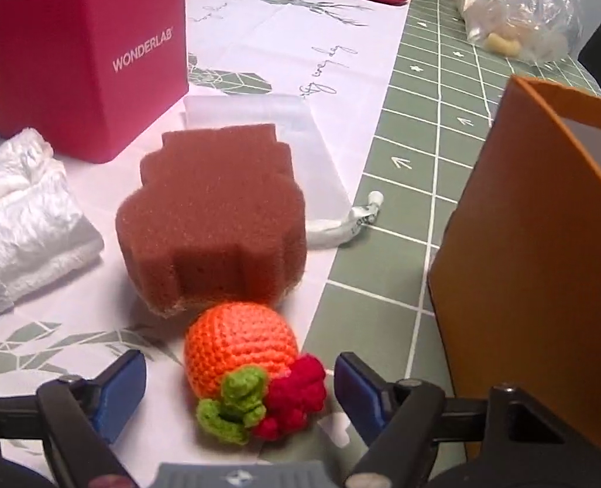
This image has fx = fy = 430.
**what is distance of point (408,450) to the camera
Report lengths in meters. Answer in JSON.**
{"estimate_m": 0.066}

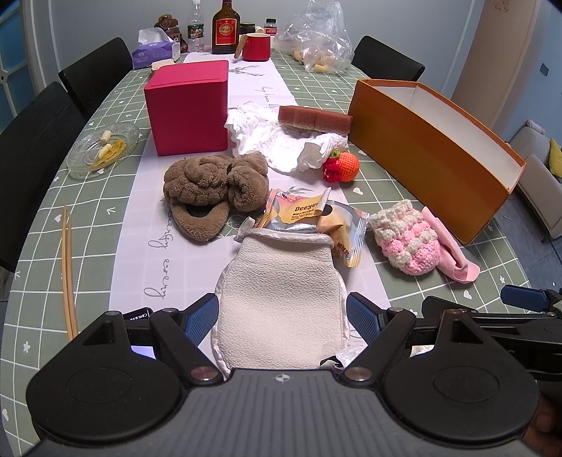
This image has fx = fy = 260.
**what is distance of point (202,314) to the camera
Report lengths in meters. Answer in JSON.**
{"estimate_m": 0.119}

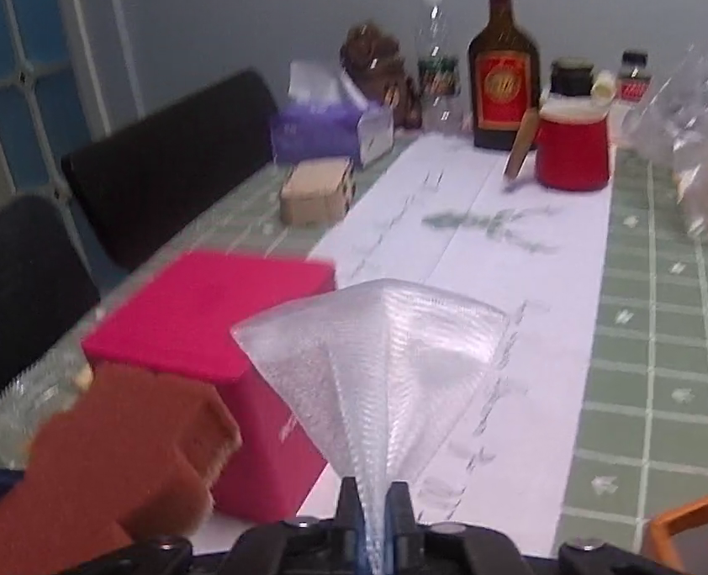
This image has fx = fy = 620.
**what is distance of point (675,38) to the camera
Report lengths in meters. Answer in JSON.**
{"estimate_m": 0.816}

